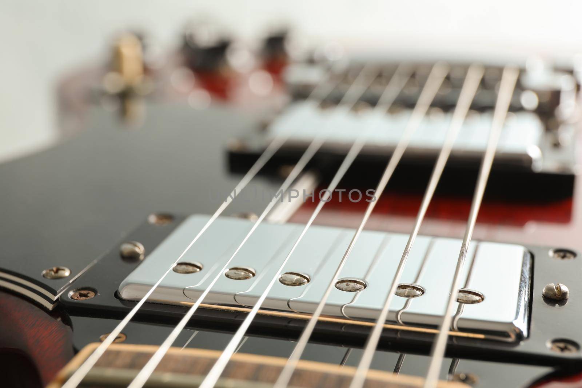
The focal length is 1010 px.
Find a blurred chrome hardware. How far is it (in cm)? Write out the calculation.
Location: (450, 90)
Endpoints: (284, 78), (573, 92)
Size in pixels = sqrt((573 - 284)**2 + (92 - 78)**2) = 289 px
Physical size ~ 8.9 cm
Depth = focal length * physical size / size in pixels = 1010 * 8.9 / 289 = 31.1 cm
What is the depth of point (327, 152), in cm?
26.4
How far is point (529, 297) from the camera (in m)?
0.197
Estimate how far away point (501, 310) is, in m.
0.189
